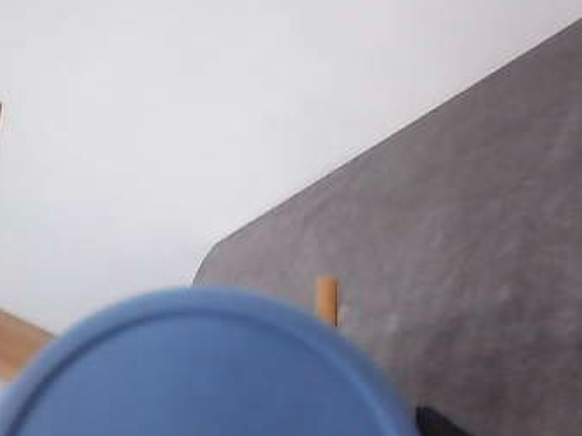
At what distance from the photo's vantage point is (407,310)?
24.17 inches

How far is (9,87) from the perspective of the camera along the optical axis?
0.915m

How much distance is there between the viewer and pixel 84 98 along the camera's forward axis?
89.1cm

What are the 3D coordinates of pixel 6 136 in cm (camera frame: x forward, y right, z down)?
(102.0, -37.8, -10.9)

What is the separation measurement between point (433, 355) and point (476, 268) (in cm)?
6.8

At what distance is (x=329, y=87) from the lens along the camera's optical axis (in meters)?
0.764

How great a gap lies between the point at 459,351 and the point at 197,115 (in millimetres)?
437

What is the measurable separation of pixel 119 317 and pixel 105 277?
129.4 cm

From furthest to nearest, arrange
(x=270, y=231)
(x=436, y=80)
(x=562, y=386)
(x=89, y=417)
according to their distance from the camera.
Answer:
(x=270, y=231) > (x=436, y=80) > (x=562, y=386) > (x=89, y=417)

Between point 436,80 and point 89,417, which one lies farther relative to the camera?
point 436,80

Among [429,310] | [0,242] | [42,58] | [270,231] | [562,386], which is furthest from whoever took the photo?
[0,242]

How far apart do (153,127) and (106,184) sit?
187 mm

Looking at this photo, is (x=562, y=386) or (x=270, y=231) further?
(x=270, y=231)

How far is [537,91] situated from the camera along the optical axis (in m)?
0.619

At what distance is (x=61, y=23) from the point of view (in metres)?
0.787

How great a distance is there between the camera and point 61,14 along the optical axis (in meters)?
0.773

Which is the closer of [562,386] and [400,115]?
[562,386]

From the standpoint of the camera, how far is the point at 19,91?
3.006 ft

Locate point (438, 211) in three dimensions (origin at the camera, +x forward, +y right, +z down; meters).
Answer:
(0.649, 0.118, -0.005)

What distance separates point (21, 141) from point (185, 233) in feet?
0.840

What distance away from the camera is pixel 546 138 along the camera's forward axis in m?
0.579

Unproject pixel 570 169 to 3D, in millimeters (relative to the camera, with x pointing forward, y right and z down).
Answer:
(539, 181, -31)

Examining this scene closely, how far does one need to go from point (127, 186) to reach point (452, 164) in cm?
51.2
